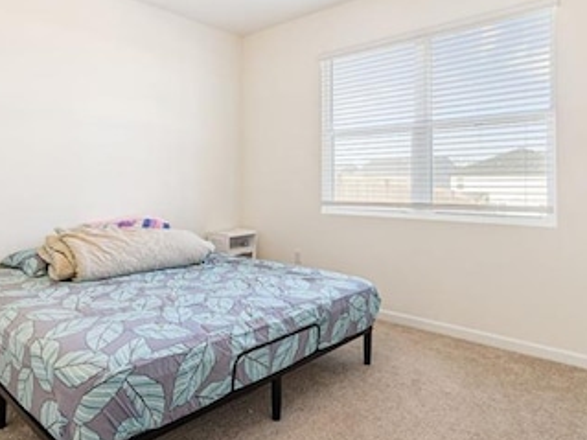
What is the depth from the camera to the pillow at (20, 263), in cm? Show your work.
Opposite edges: (1, 259), (46, 273)
Physical span parallel to the image plane ≈ 28.8 cm
Span in the image = sqrt((46 - 1)^2 + (273 - 259)^2) = 47 px
Focal length ≈ 430 px
Depth = focal length * physical span / span in the image = 430 * 28.8 / 47 = 263.5 cm
